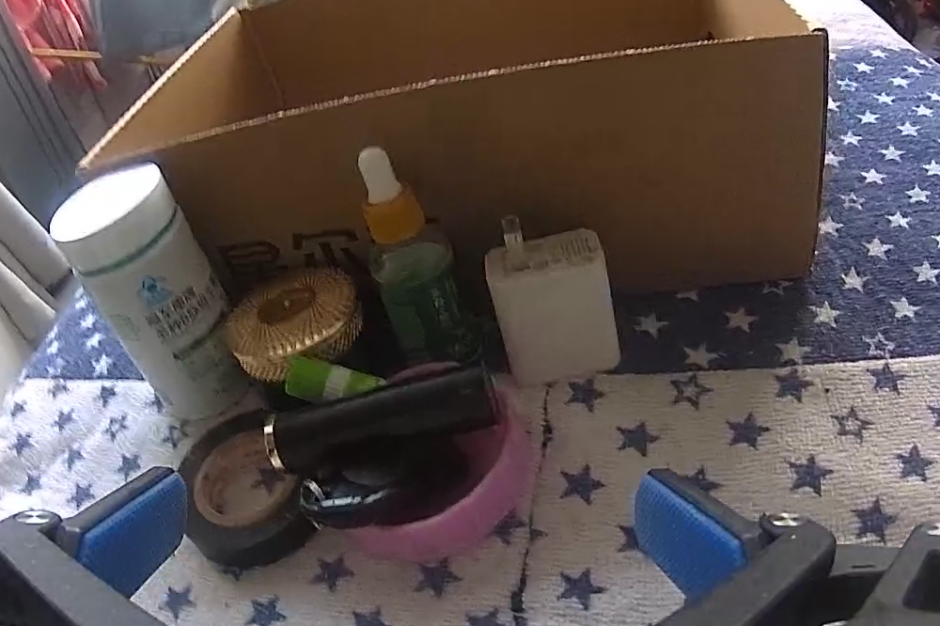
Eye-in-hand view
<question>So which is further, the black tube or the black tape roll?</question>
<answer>The black tape roll.</answer>
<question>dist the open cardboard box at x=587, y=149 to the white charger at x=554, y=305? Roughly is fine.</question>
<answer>About 6 cm.</answer>
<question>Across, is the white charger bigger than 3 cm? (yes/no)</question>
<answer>Yes.</answer>
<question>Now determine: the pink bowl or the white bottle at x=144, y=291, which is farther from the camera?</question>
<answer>The white bottle.</answer>
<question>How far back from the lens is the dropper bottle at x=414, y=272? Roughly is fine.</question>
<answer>About 28 cm.</answer>
